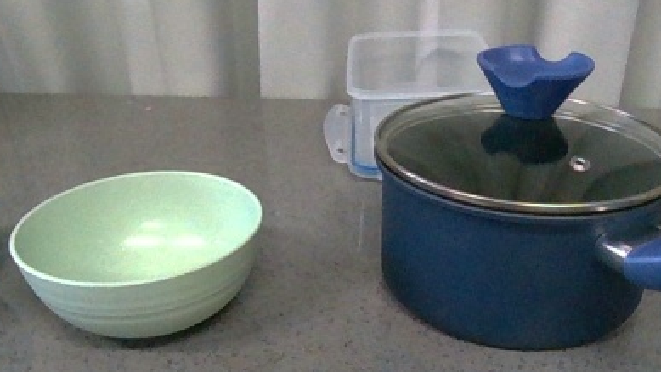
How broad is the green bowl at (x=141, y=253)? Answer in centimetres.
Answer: Probably around 12.5 centimetres.
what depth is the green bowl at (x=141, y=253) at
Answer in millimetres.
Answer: Estimated at 433 millimetres.
